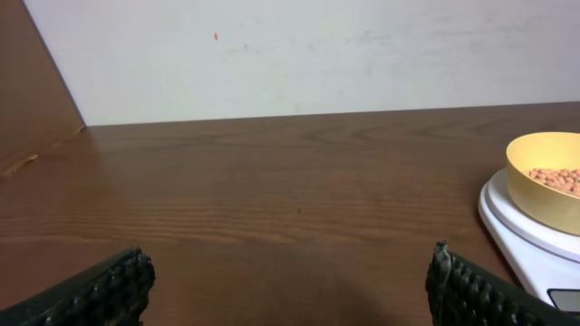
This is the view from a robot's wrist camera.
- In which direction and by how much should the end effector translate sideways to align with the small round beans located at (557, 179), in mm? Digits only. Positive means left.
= -264
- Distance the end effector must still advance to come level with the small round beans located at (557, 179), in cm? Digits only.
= 18.1
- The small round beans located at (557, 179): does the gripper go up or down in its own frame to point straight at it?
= down
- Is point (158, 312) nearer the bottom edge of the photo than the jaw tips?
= yes
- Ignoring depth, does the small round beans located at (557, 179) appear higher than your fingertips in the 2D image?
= yes
